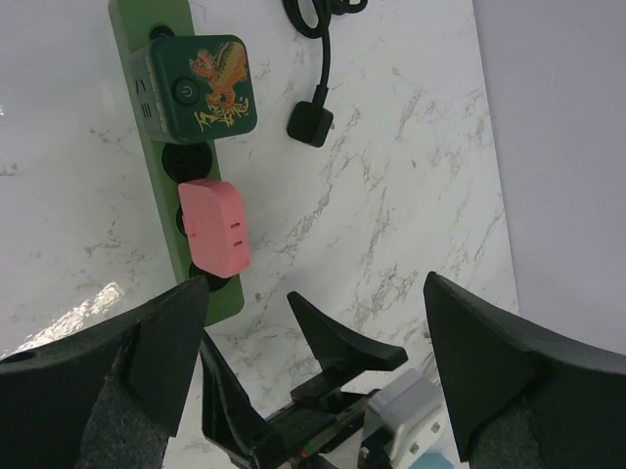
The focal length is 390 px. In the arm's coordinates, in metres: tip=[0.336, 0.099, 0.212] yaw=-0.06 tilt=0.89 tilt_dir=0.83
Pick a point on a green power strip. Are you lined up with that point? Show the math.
Green power strip: at (135, 19)
Spot straight below the gripper: (173, 219)
Offset right in the image ≈ -0.014 m
Offset up in the image ≈ 0.132 m
Image right, in the arm's axes = (cos(yaw), sin(yaw)) = (cos(-0.06), sin(-0.06)) = (0.998, -0.060)
Image up, in the arm's axes = (-sin(yaw), cos(yaw)) = (0.060, 0.998)
Move = offset right × image right + offset up × image up = -0.014 × (0.998, -0.060) + 0.132 × (0.060, 0.998) = (-0.006, 0.133) m
New position = tip + move = (0.336, 0.099) + (-0.006, 0.133) = (0.330, 0.232) m
Distance to move = √((-0.006)² + 0.133²) = 0.133 m
Lined up (within 0.02 m)? 0.133 ≥ 0.02, so no
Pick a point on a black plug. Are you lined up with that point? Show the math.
Black plug: at (309, 124)
Spot straight below the gripper: (173, 219)
Offset right in the image ≈ 0.129 m
Offset up in the image ≈ 0.072 m
Image right, in the arm's axes = (cos(yaw), sin(yaw)) = (cos(-0.06), sin(-0.06)) = (0.998, -0.060)
Image up, in the arm's axes = (-sin(yaw), cos(yaw)) = (0.060, 0.998)
Move = offset right × image right + offset up × image up = 0.129 × (0.998, -0.060) + 0.072 × (0.060, 0.998) = (0.133, 0.064) m
New position = tip + move = (0.336, 0.099) + (0.133, 0.064) = (0.469, 0.163) m
Distance to move = √(0.133² + 0.064²) = 0.148 m
Lined up (within 0.02 m)? 0.148 ≥ 0.02, so no
